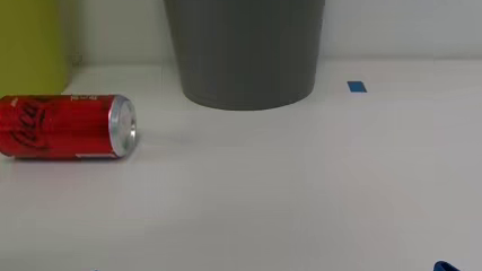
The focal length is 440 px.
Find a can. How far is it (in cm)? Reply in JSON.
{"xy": [23, 125], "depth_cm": 35.1}
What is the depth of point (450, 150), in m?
0.39
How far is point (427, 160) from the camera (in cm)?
37.4
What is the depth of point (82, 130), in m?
0.35
